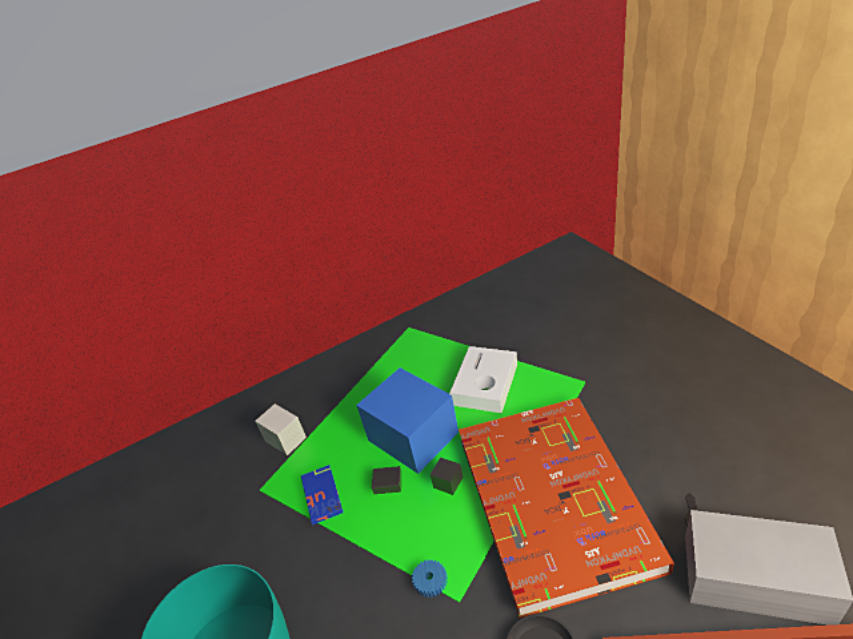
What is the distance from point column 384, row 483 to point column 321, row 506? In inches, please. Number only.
2.6
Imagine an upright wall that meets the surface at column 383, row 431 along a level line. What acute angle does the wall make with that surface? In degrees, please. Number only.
0
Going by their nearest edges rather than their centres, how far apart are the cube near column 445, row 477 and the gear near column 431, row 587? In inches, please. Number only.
2.9
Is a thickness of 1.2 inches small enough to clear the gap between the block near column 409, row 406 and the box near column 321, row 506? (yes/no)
Yes.
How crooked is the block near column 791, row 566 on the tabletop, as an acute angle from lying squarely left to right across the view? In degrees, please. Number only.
14
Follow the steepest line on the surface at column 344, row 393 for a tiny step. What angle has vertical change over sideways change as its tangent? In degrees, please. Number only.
5
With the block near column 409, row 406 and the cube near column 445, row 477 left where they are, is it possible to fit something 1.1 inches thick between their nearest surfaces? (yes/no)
No.
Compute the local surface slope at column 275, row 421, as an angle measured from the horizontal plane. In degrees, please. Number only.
0
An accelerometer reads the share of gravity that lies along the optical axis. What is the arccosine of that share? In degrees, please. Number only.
51
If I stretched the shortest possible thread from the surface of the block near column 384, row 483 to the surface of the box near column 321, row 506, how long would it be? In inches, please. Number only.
1.3
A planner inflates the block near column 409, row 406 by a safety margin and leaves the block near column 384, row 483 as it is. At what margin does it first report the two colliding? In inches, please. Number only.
0.4
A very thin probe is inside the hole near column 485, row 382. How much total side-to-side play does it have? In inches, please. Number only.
0.9
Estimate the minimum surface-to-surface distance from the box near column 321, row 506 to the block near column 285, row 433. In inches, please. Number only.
1.7
